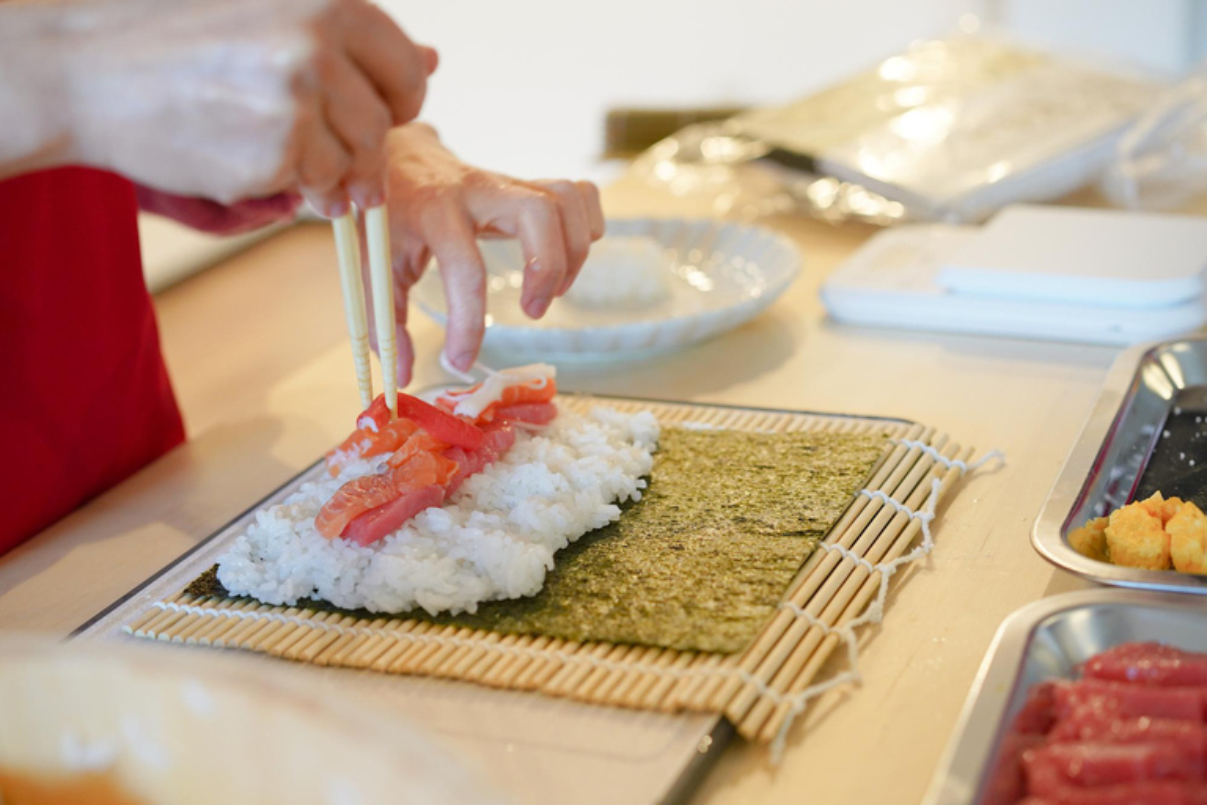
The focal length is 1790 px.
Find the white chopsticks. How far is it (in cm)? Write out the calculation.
Pixel: (379, 301)
Endpoints: (352, 211), (390, 417)
Apparent size = √((390 - 352)² + (417 - 211)²) = 209 px
Real size ≈ 7.8 cm
Distance = focal length · real size / apparent size = 1790 · 7.8 / 209 = 66.8 cm
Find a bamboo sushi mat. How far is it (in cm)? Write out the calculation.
Pixel: (626, 667)
Endpoints: (123, 629), (928, 547)
Apparent size = √((928 - 123)² + (629 - 547)²) = 809 px
Real size ≈ 28.2 cm
Distance = focal length · real size / apparent size = 1790 · 28.2 / 809 = 62.4 cm
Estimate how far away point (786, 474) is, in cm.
71.0
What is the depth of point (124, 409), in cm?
82.7
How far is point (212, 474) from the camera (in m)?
0.786
